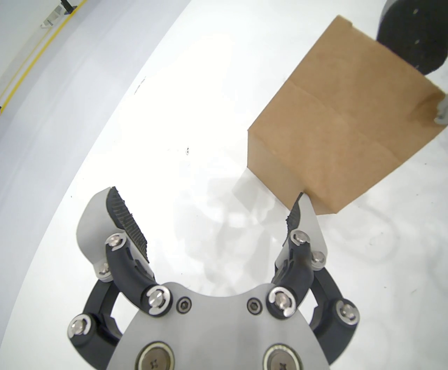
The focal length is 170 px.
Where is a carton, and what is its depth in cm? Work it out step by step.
Position in the image: (343, 139)
Opposite edges: (283, 85), (392, 170)
Size in pixels = √((392 − 283)² + (170 − 85)²) = 138 px
True size ≈ 8.4 cm
Depth = focal length × true size / size in pixels = 170 × 8.4 / 138 = 10.3 cm
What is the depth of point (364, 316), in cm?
14.7
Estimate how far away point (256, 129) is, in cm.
11.8
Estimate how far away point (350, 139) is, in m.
0.10
